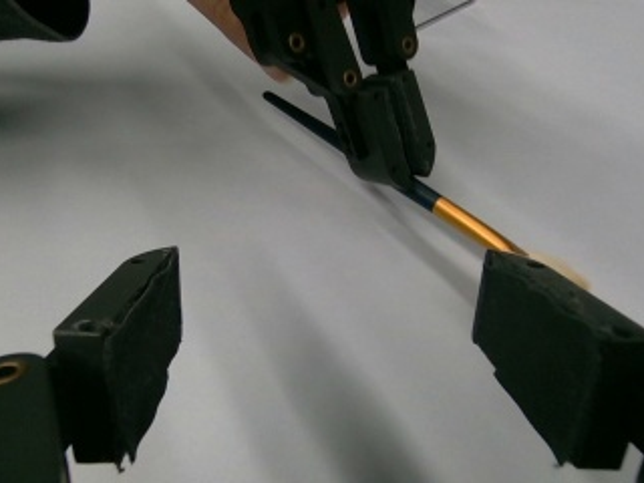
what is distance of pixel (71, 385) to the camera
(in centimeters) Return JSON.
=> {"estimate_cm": 6.1}
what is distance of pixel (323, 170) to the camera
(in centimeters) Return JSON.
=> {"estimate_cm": 20.8}
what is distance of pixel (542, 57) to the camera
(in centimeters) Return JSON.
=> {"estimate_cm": 23.8}
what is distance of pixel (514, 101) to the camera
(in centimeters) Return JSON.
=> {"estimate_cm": 22.1}
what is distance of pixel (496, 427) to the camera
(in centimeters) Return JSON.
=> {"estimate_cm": 13.9}
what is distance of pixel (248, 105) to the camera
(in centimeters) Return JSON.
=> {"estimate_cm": 24.3}
